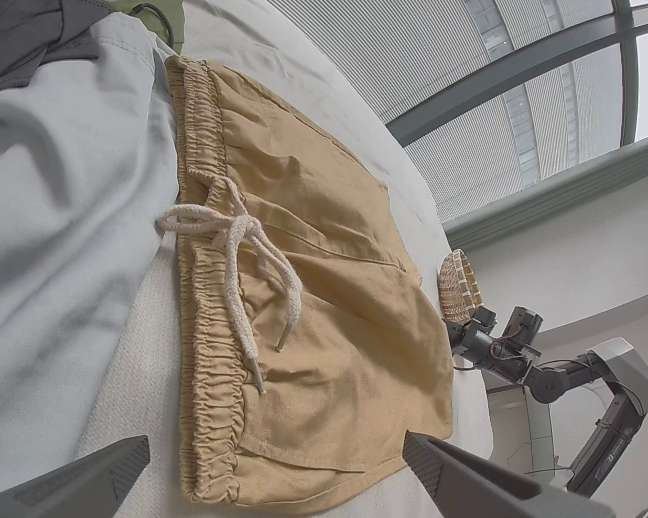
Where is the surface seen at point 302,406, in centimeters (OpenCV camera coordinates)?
(-1.1, 9.0, 15.1)

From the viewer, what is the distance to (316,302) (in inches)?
8.40

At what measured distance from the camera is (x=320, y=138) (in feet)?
1.37

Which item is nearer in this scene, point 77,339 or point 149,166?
point 77,339

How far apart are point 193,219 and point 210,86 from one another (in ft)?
0.42

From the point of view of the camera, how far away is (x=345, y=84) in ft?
3.34

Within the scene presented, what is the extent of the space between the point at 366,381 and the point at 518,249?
7.085 ft

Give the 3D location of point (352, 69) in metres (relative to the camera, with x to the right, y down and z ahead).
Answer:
(0.167, -0.918, 1.215)

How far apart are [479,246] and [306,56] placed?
6.327ft

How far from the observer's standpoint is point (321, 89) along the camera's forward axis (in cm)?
56.1

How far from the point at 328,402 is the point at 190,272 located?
0.420 ft

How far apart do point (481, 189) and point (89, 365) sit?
2.14 meters

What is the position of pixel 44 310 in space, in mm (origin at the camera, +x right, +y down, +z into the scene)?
(-95, 14, 61)

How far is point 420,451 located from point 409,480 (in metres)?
0.28

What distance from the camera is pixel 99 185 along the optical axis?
99 millimetres

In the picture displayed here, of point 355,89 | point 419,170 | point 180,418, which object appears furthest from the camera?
point 419,170

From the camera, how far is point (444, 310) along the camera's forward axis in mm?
644

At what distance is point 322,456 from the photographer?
0.515ft

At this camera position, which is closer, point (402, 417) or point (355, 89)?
point (402, 417)

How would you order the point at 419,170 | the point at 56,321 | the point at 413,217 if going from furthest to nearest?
the point at 419,170
the point at 413,217
the point at 56,321

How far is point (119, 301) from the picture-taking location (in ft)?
0.32

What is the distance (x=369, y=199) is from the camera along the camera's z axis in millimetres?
478
